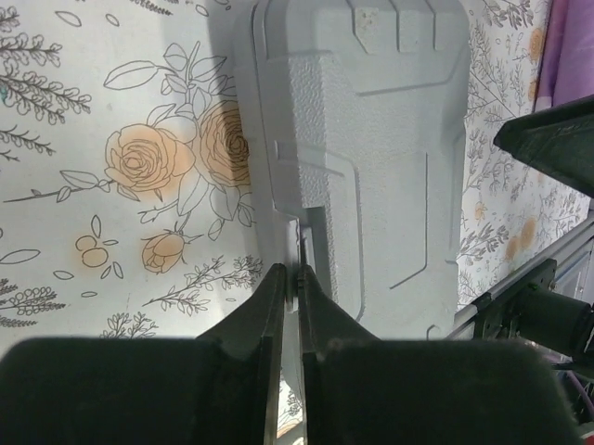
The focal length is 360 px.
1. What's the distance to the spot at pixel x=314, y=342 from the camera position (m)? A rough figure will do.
0.07
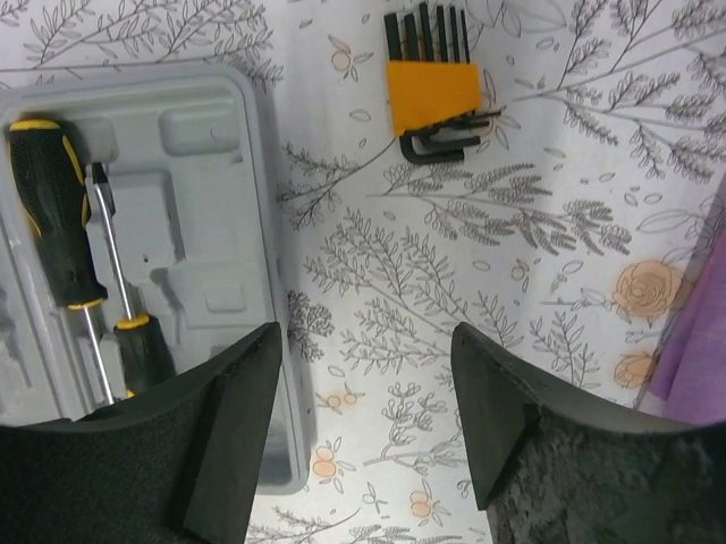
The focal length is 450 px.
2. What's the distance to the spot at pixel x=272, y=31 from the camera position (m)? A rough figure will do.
0.18
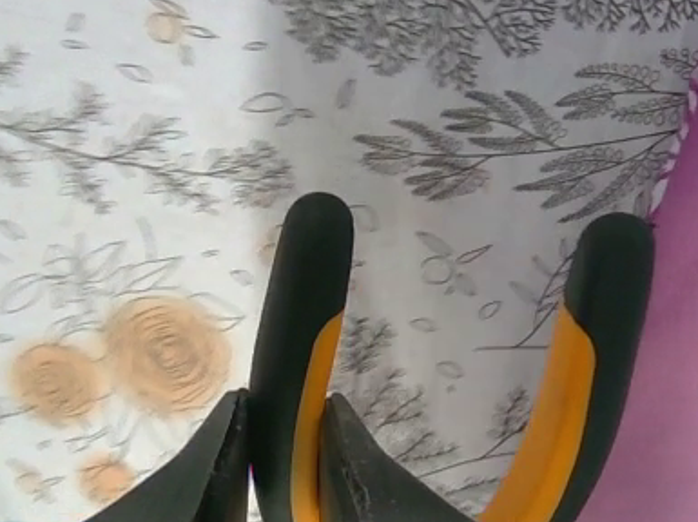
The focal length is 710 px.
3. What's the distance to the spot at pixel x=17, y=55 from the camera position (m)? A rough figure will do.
0.19
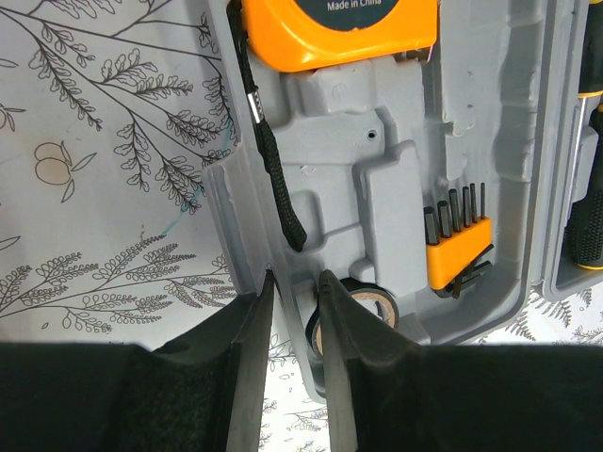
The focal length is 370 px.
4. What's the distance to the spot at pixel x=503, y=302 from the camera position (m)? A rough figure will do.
0.18
